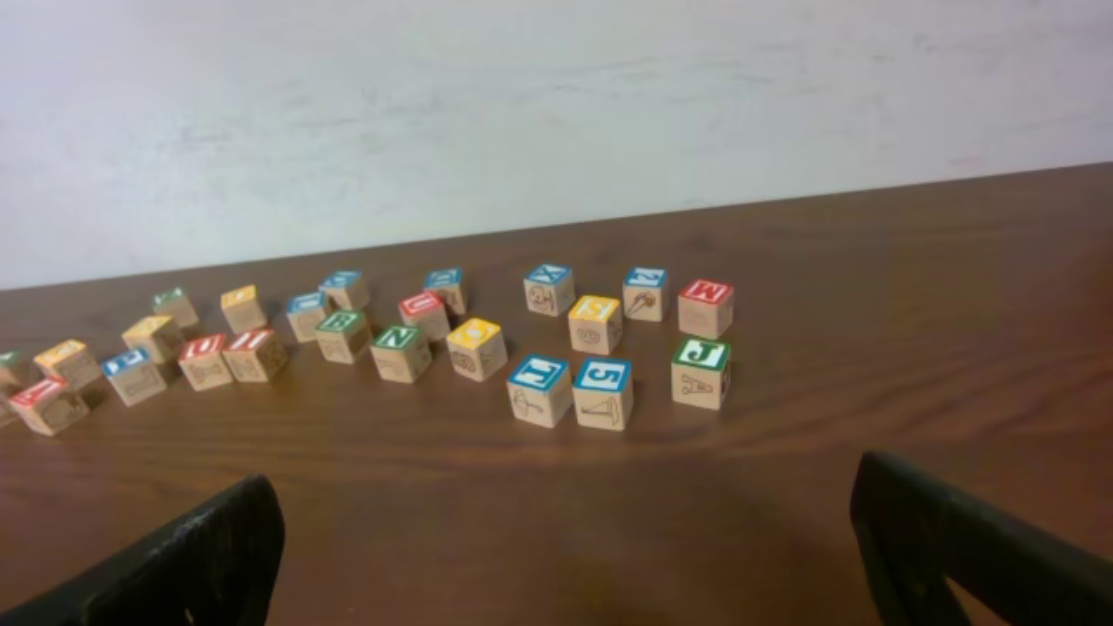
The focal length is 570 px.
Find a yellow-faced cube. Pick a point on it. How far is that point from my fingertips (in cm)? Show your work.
Where the fingertips would meet: at (549, 517), depth ≈ 9.5 cm
Yellow-faced cube: at (477, 346), depth ≈ 38.5 cm
Ahead = object depth − fingertip depth = 38.5 − 9.5 = 29.0 cm
Right of the fingertips ≈ -5.0 cm
Down from the fingertips ≈ -1.0 cm
Straight-line distance = √(ahead² + right² + down²) = √(29.0² + (-5.0)² + (-1.0)²) = 29.4 cm
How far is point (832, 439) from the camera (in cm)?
30.9
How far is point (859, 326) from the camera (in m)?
0.391
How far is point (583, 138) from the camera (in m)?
0.564
